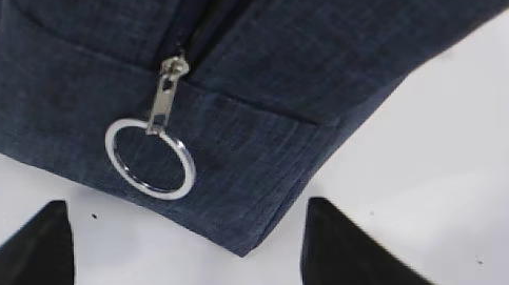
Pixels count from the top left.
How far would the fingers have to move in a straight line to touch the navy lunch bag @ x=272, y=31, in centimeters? 5.3
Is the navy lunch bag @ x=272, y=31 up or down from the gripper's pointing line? up
